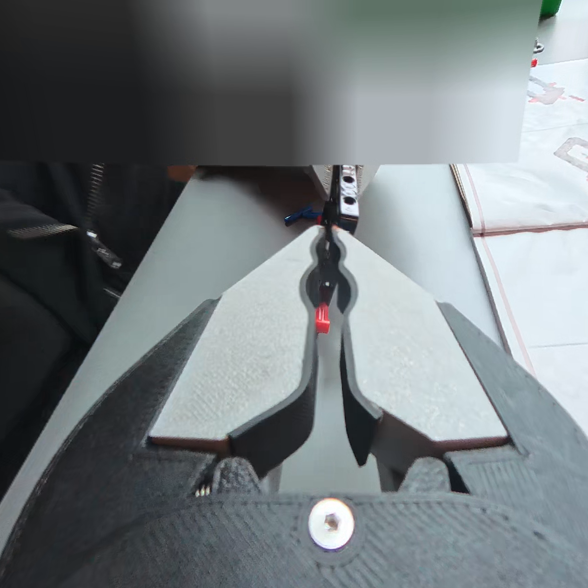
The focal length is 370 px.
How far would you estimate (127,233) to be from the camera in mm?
346

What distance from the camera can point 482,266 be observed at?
0.22 metres

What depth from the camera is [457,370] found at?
0.249ft

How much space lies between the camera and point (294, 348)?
0.08 m

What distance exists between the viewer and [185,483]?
0.204 feet

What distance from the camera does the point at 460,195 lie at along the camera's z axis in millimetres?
263

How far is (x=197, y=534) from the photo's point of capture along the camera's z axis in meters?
0.05

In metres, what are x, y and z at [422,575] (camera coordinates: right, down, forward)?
(0.016, 0.033, 0.047)

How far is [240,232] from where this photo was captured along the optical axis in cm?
29.5

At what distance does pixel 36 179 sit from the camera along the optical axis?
304mm

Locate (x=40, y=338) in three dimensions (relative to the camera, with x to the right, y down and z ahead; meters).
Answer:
(-0.165, 0.027, 0.271)
